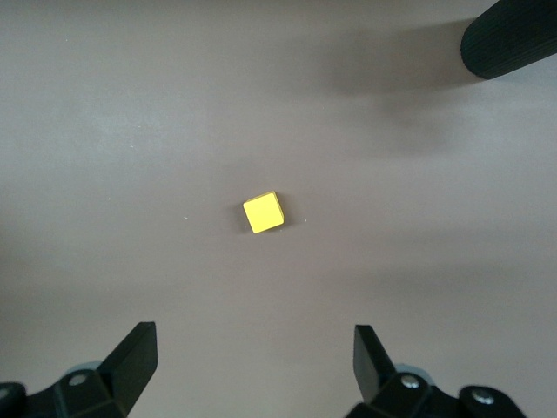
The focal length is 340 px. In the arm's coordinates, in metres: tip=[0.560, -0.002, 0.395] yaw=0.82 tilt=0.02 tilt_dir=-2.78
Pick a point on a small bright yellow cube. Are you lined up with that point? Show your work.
Small bright yellow cube: at (264, 211)
Where the gripper would land: (276, 226)
Gap right in the image ≈ -0.018 m
Gap up in the image ≈ 0.023 m
Image right, in the arm's axes = (cos(yaw), sin(yaw)) = (cos(0.82), sin(0.82)) = (0.682, 0.731)
Image up, in the arm's axes = (-sin(yaw), cos(yaw)) = (-0.731, 0.682)
Move = gap right × image right + gap up × image up = -0.018 × (0.682, 0.731) + 0.023 × (-0.731, 0.682) = (-0.029, 0.003) m
New position = tip + move = (0.560, -0.002) + (-0.029, 0.003) = (0.531, 0.001) m
Length of the move = √((-0.029)² + 0.003²) = 0.029 m
Lined up (within 0.02 m)? 0.029 ≥ 0.02, so no
